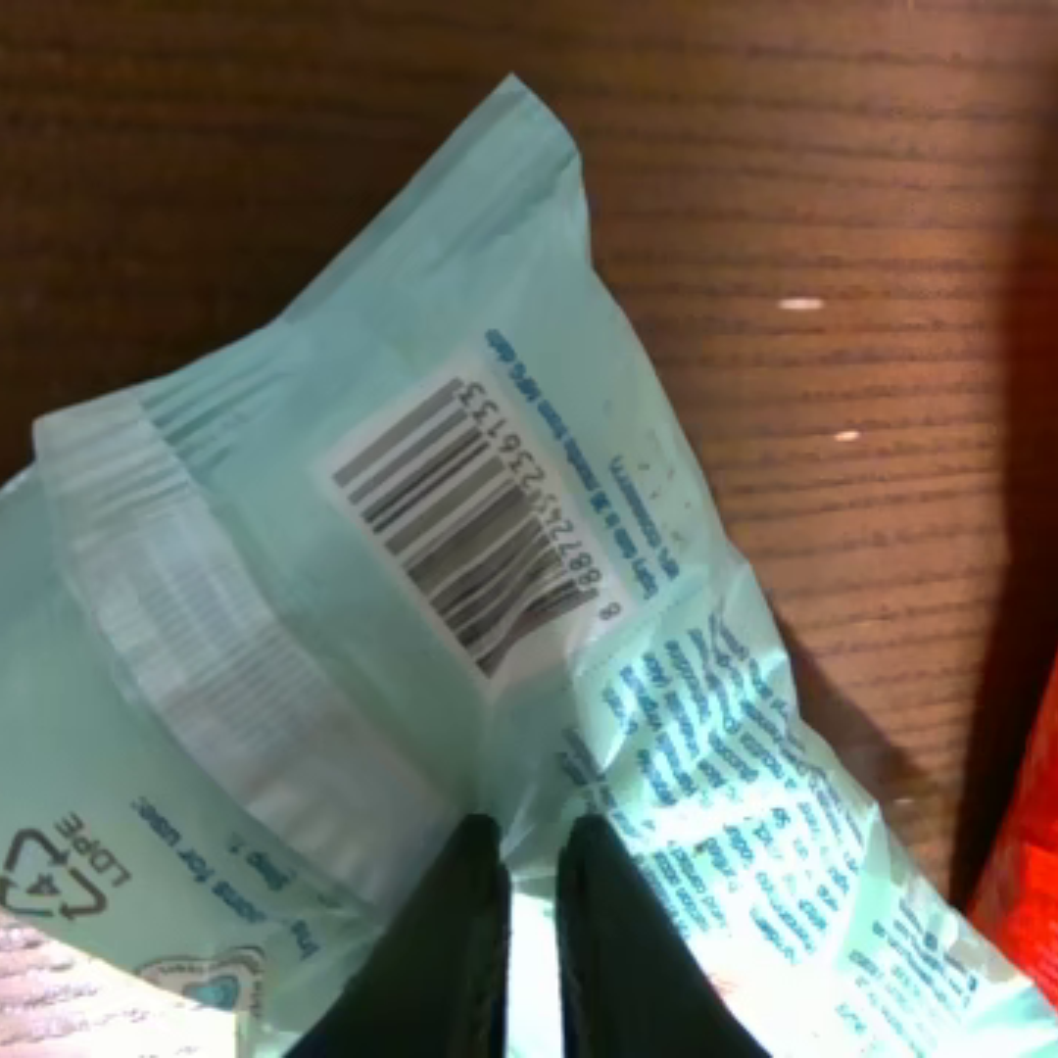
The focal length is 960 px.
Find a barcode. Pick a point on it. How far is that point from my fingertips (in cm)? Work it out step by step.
Where the fingertips would meet: pixel (512, 869), depth ~ 9.5 cm
Barcode: pixel (445, 483), depth ~ 9.5 cm
Forward = object depth - fingertip depth = 9.5 - 9.5 = 0.0 cm
Right of the fingertips ~ -0.7 cm
Down from the fingertips ~ -3.8 cm
Distance = sqrt(forward**2 + right**2 + down**2) = sqrt(0.0**2 + (-0.7)**2 + (-3.8)**2) = 3.9 cm
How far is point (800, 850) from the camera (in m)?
0.12
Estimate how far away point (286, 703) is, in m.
0.10
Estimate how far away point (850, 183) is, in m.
0.10
